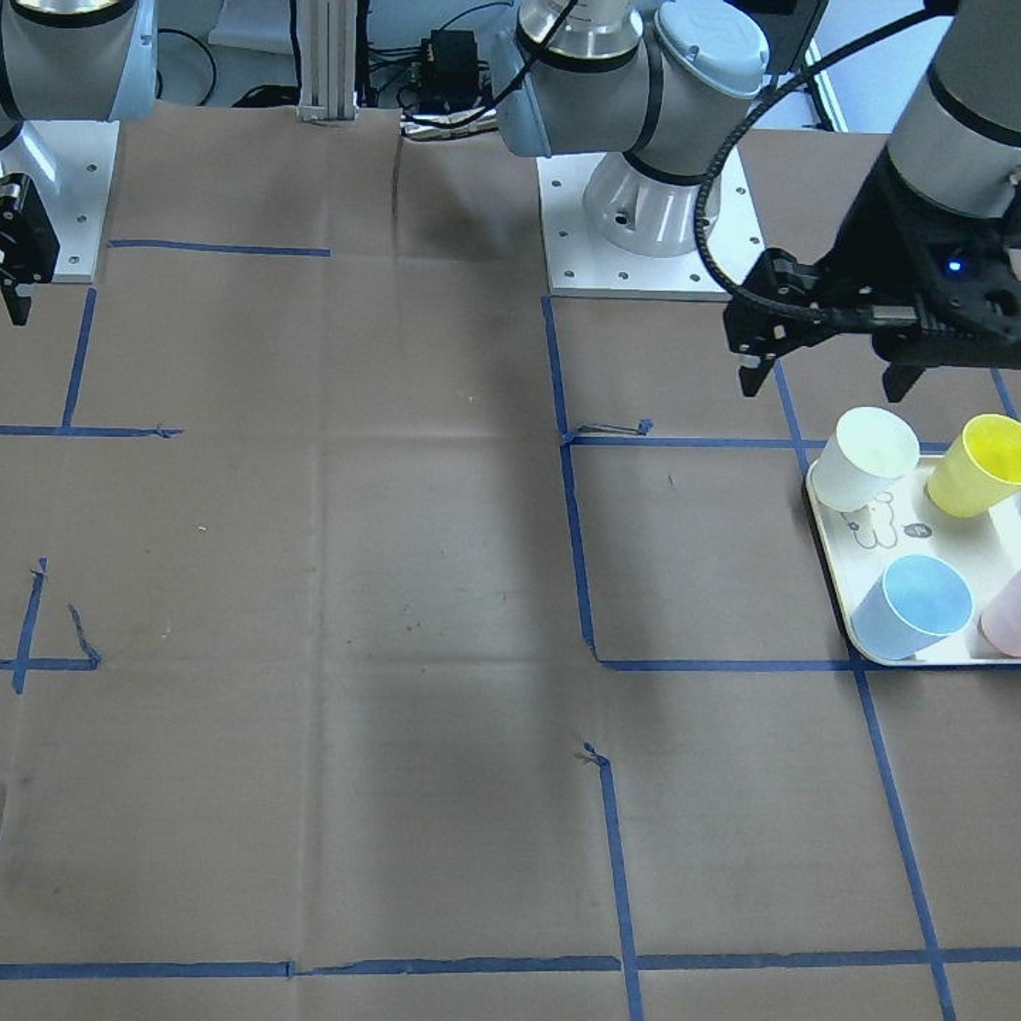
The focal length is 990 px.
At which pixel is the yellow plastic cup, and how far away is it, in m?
(990, 457), 0.933 m
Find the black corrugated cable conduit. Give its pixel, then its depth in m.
(745, 299), 0.556 m
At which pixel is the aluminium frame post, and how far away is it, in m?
(326, 29), 1.090 m
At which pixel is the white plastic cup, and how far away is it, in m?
(867, 450), 0.943 m
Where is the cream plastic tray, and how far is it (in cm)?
(984, 545), 94.2 cm
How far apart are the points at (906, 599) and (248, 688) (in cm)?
58.4
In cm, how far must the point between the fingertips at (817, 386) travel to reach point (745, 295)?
10.2
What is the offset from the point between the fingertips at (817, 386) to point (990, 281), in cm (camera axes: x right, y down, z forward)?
5.7, -4.5, -8.6
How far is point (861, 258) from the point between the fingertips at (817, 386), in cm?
12.9
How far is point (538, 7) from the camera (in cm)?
90.2
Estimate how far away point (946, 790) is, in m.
0.83
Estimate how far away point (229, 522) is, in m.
0.92
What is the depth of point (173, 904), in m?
0.75
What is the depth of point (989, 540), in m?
0.95
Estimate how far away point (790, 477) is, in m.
0.98
